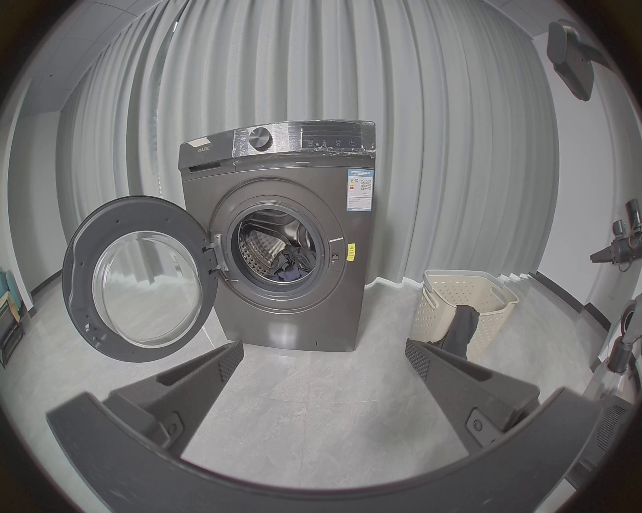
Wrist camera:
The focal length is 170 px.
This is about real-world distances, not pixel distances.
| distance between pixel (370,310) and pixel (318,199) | 760 mm |
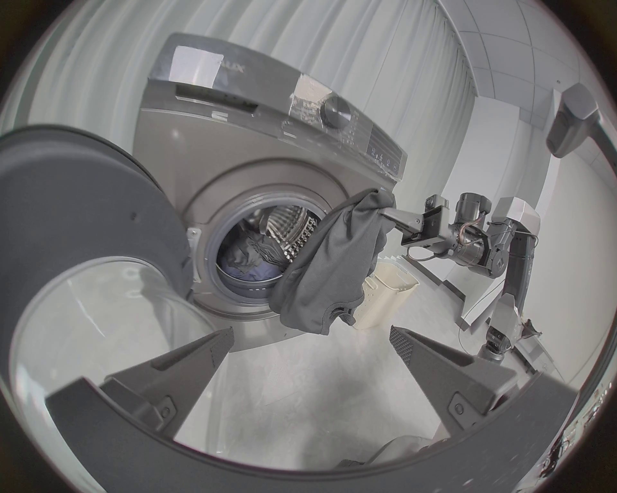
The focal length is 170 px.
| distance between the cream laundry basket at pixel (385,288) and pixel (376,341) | 376 mm |
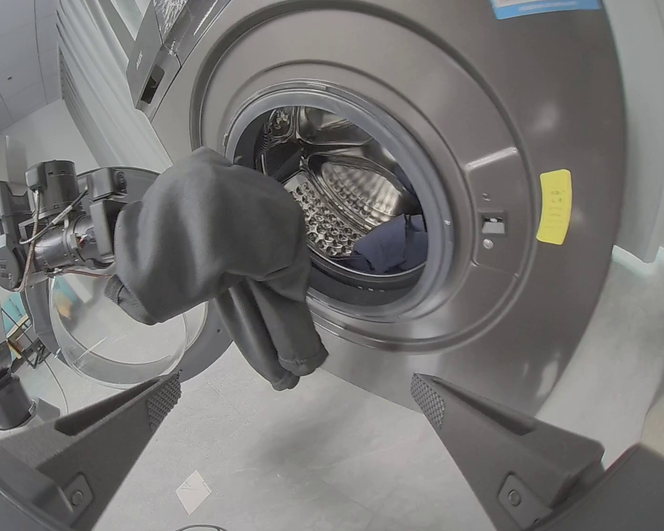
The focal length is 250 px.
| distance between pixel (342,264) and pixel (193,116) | 348 mm |
